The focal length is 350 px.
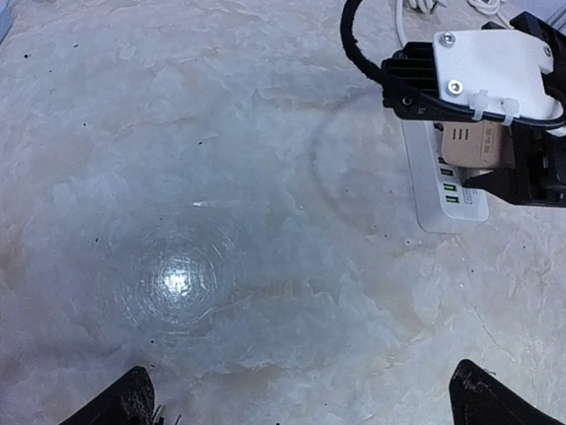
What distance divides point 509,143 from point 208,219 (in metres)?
0.201

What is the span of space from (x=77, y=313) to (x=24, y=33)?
26.9 centimetres

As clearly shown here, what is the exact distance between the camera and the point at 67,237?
19.3cm

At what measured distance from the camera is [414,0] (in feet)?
1.155

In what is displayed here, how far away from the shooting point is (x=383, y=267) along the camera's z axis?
0.762ft

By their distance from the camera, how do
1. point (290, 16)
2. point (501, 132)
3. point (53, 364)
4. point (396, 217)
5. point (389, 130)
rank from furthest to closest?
point (290, 16) → point (389, 130) → point (396, 217) → point (501, 132) → point (53, 364)

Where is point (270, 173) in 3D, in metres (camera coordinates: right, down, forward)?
(-0.009, -0.027, 0.239)

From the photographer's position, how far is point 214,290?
0.667ft

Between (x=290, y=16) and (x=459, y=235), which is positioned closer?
(x=459, y=235)

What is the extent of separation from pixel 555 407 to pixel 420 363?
0.180 metres

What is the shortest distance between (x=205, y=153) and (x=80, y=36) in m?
0.173

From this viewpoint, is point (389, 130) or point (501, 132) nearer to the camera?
point (501, 132)

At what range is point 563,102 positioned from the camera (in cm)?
12.2

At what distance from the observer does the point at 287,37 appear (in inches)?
11.55

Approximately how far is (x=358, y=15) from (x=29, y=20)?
0.346 metres

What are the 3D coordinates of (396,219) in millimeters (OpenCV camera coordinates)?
(84, 5, 249)

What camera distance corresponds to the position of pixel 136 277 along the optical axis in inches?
7.68

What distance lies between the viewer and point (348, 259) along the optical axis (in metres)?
0.229

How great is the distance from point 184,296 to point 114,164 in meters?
0.101

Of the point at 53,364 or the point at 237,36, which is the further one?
the point at 237,36

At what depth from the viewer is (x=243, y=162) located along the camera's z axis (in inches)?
9.35

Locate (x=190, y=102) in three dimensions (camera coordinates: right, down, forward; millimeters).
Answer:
(-69, -82, 246)

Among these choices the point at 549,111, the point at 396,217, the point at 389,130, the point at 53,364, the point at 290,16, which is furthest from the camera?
the point at 290,16
